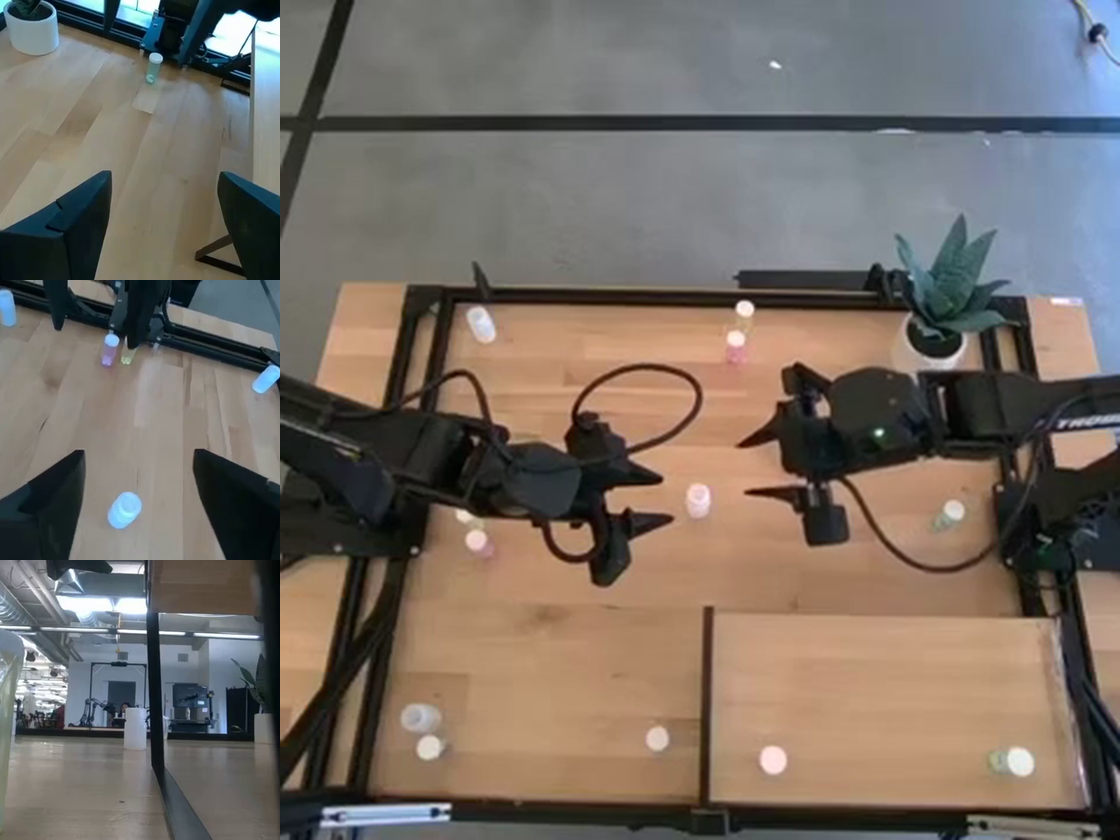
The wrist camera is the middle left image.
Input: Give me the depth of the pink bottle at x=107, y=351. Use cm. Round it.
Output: Estimated at 48 cm.
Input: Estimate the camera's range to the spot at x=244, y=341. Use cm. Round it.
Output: Close to 70 cm.
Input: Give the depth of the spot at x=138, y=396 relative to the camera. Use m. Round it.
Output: Somewhere near 0.49 m.
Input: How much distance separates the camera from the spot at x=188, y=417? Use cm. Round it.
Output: It's roughly 49 cm from the lens.
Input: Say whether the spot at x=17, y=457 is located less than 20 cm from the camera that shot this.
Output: No
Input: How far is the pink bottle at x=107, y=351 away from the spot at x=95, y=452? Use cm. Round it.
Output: Looks like 20 cm.
